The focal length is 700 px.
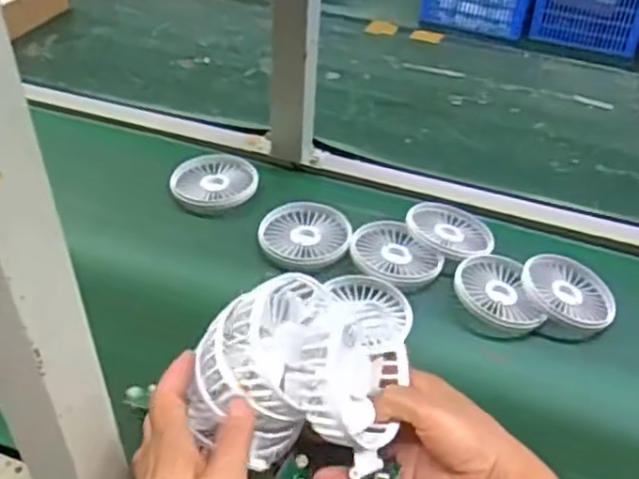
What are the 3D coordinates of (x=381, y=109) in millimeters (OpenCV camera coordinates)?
(76, -158, 847)

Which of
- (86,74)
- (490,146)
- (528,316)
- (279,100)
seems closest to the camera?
(528,316)

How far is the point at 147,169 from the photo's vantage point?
0.725 metres

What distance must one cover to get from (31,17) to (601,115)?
762 mm

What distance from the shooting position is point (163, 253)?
688 millimetres

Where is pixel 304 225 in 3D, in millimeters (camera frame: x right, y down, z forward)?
(-14, -13, 678)

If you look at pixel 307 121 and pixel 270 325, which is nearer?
pixel 270 325

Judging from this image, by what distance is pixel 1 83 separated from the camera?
276 millimetres

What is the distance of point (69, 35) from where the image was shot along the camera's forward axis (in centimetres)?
96.7

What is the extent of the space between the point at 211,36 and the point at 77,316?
2.346 ft

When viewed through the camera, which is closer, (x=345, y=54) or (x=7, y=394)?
(x=7, y=394)

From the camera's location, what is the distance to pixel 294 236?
2.202 feet

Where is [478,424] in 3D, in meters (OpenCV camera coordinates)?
(0.098, 0.114, 0.427)

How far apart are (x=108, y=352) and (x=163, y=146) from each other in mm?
239

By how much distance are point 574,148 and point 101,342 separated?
547 mm

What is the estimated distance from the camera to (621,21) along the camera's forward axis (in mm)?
2325

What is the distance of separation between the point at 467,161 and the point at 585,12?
6.170 feet

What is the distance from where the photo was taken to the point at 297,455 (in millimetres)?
484

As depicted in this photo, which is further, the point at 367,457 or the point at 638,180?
the point at 638,180

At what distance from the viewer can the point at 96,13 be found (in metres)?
1.025

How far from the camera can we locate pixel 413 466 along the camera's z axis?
0.461m

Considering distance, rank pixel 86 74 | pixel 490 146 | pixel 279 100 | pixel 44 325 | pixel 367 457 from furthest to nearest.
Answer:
pixel 86 74
pixel 490 146
pixel 279 100
pixel 367 457
pixel 44 325

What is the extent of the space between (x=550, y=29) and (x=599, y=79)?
1632mm
